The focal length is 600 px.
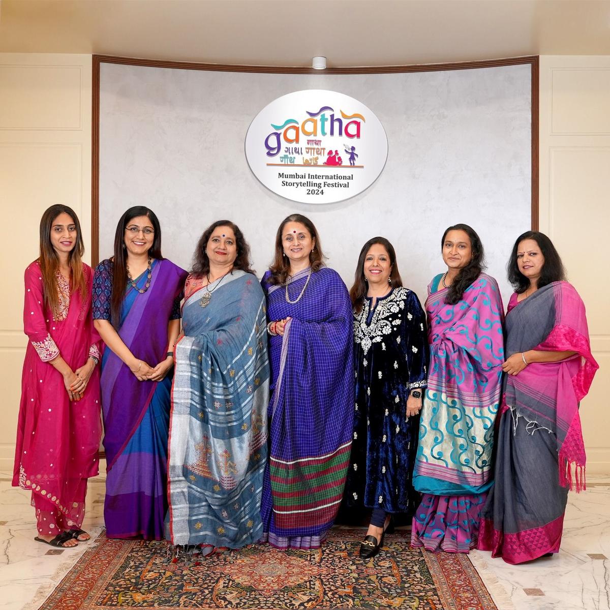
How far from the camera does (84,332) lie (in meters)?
2.94

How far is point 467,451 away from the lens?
280 cm

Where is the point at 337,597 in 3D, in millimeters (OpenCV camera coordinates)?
(128, 1146, 2334)

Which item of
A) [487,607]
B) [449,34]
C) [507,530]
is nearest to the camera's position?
[487,607]

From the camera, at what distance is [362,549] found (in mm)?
2771

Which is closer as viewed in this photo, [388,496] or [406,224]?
[388,496]

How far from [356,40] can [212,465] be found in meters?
2.77

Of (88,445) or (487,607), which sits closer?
(487,607)

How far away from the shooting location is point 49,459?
2.82m

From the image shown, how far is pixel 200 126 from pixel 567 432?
305 cm

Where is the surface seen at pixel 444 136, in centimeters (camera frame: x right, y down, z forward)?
(98, -119, 420)

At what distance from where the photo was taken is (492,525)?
2844mm

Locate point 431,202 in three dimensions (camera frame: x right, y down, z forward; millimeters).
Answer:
(894, -728, 4215)

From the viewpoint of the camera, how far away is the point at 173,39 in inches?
150

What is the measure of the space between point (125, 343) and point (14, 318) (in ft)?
5.49

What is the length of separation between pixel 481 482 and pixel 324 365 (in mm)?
916

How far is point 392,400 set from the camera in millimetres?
2891

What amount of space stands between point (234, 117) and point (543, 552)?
129 inches

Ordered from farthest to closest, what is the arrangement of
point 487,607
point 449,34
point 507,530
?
point 449,34
point 507,530
point 487,607

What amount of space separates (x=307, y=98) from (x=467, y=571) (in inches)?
124

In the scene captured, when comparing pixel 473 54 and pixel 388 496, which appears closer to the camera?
pixel 388 496

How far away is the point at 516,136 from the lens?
4.15 meters

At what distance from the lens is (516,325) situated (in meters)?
2.83
